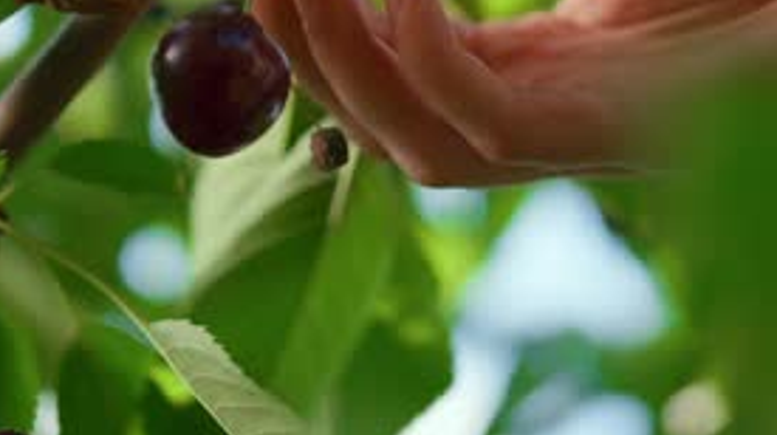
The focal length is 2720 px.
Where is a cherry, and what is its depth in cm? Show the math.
Pixel: (218, 80)
Opposite edges: (216, 7), (224, 153)
Span in the image = sqrt((224 - 216)^2 + (153 - 7)^2) = 146 px
Actual span ≈ 2.5 cm
Distance from the camera = focal length * actual span / span in the image = 2720 * 2.5 / 146 = 46.6 cm
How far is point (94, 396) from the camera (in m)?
0.525
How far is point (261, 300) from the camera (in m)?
0.528
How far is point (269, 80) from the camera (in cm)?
46.2
